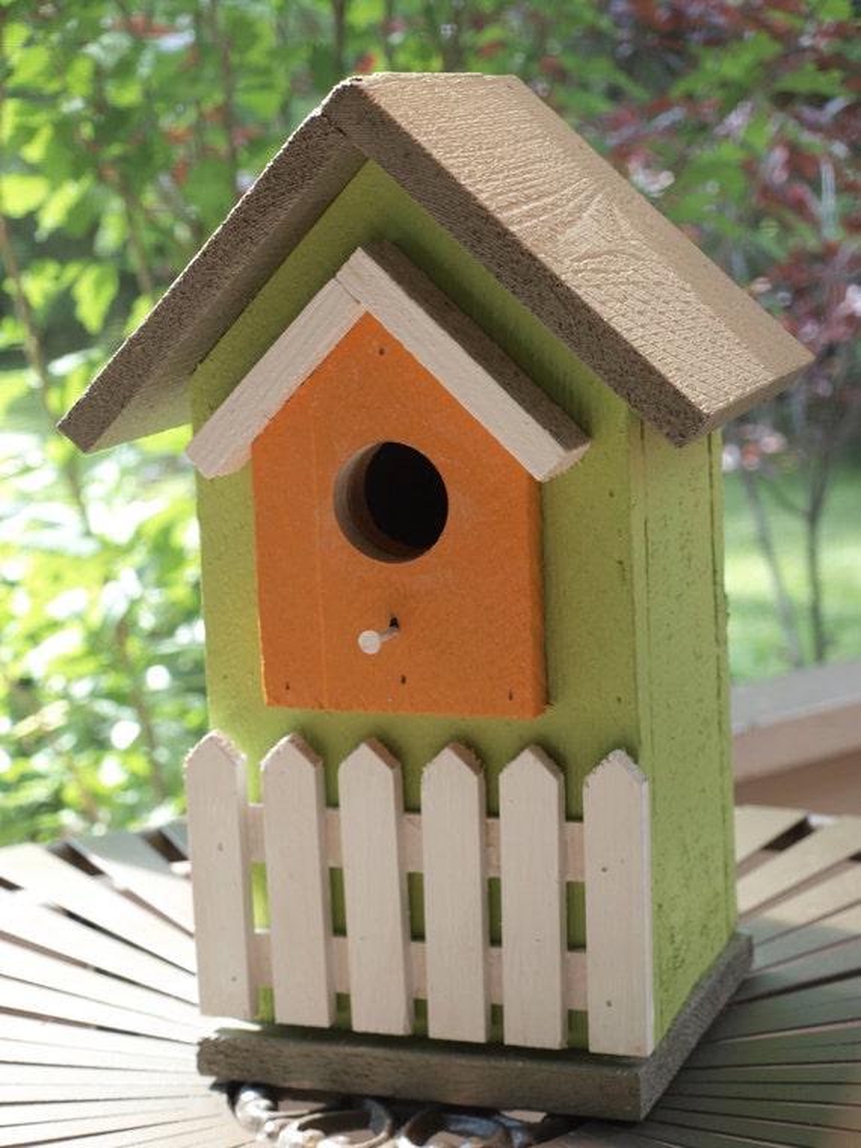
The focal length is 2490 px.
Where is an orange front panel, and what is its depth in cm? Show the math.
Location: (376, 577)
Edges: (334, 351), (446, 710)
Span in pixels = √((446 - 334)² + (710 - 351)²) = 376 px
True span ≈ 10.3 cm
Depth = focal length × true span / span in pixels = 2490 × 10.3 / 376 = 68.2 cm
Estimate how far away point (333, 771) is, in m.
0.706
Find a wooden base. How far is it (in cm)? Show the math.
Location: (475, 1061)
Edges: (207, 1074), (692, 1047)
Span in pixels = √((692 - 207)² + (1074 - 1047)²) = 486 px
True span ≈ 13.5 cm
Depth = focal length × true span / span in pixels = 2490 × 13.5 / 486 = 69.2 cm
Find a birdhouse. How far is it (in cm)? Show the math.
Location: (456, 603)
Edges: (434, 82), (479, 1101)
Span in pixels = √((479 - 434)² + (1101 - 82)²) = 1020 px
True span ≈ 28.0 cm
Depth = focal length × true span / span in pixels = 2490 × 28.0 / 1020 = 68.4 cm
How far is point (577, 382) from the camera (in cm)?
65.8
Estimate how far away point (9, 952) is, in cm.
79.2
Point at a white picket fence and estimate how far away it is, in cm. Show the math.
Location: (449, 896)
Edges: (195, 864), (648, 928)
Span in pixels = √((648 - 195)² + (928 - 864)²) = 457 px
True span ≈ 12.8 cm
Depth = focal length × true span / span in pixels = 2490 × 12.8 / 457 = 69.7 cm
